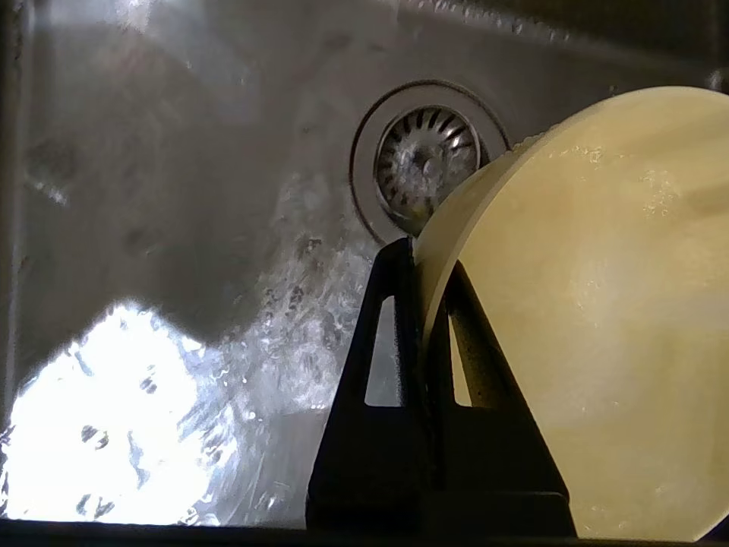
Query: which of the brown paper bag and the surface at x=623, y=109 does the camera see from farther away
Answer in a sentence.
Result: I can't answer that: there isn't a brown paper bag in the photo.
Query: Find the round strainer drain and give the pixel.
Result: x=426, y=160
